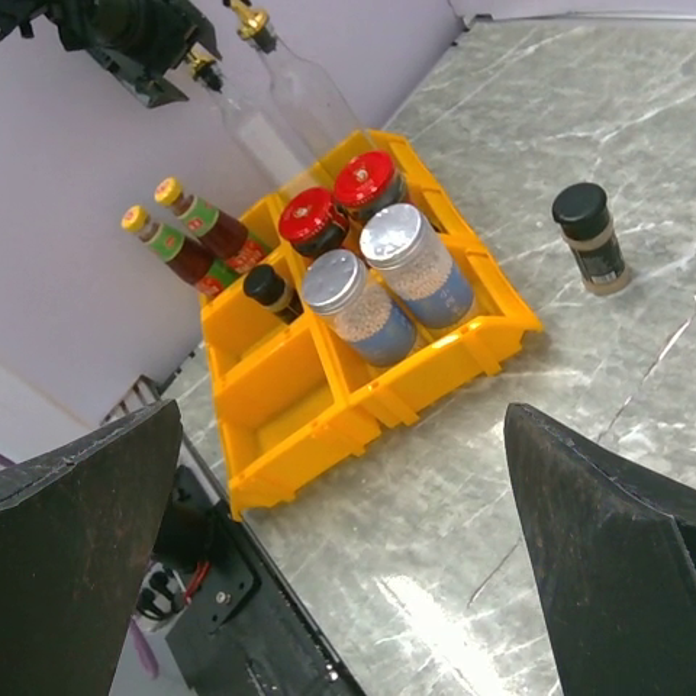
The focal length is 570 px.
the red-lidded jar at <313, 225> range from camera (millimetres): 551
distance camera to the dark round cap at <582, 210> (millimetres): 431
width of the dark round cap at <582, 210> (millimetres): 43
